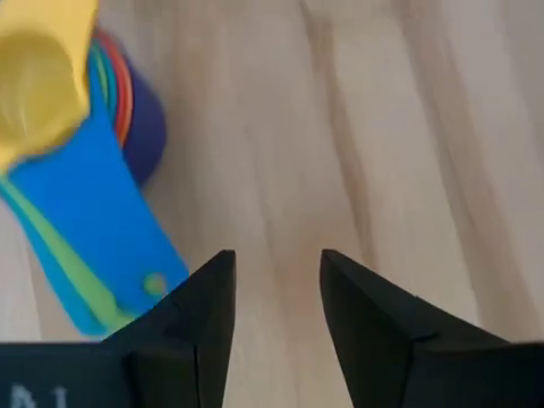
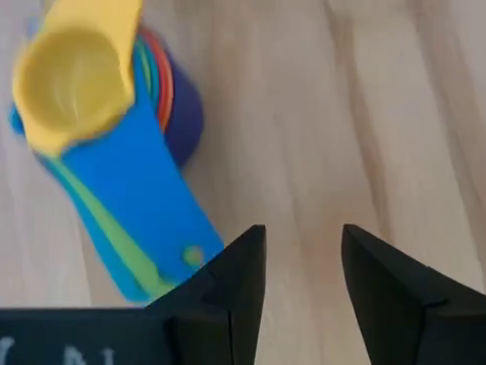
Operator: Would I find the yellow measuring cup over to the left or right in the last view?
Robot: left
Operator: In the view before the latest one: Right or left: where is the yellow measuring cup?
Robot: left
